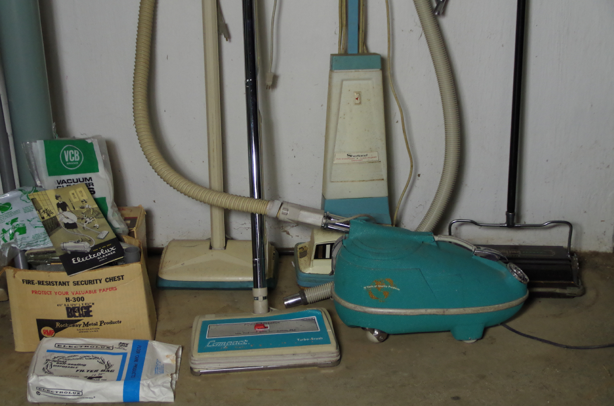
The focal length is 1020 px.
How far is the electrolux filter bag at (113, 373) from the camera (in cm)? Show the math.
Edge pixels: (28, 369), (178, 369)
Actual size ~ 34.8 cm
Apparent size = 178 - 28 = 150 px
Depth = focal length * actual size / apparent size = 1020 * 34.8 / 150 = 236.6 cm
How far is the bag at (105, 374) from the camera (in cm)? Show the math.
Edge pixels: (28, 369), (179, 369)
Actual size ~ 34.9 cm
Apparent size = 179 - 28 = 151 px
Depth = focal length * actual size / apparent size = 1020 * 34.9 / 151 = 235.7 cm
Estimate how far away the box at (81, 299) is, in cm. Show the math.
Edge pixels: (10, 312), (151, 292)
Actual size ~ 35.0 cm
Apparent size = sqrt((151 - 10)**2 + (312 - 292)**2) = 142 px
Depth = focal length * actual size / apparent size = 1020 * 35.0 / 142 = 251.4 cm
